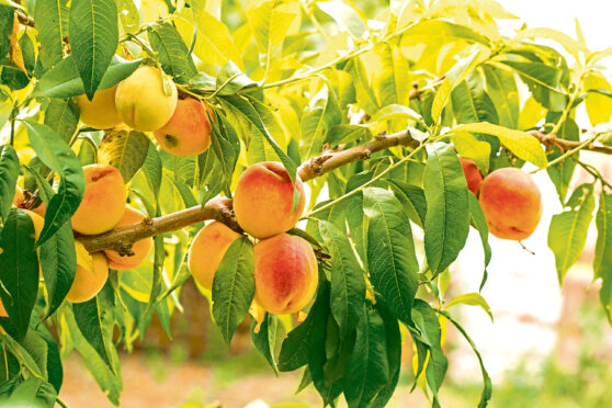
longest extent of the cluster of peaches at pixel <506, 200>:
10.6cm
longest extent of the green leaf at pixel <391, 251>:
11.7cm
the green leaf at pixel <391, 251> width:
4.0cm
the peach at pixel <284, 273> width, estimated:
6.8cm
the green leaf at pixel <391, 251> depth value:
87.5cm
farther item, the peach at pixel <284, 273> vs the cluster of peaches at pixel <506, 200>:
the cluster of peaches
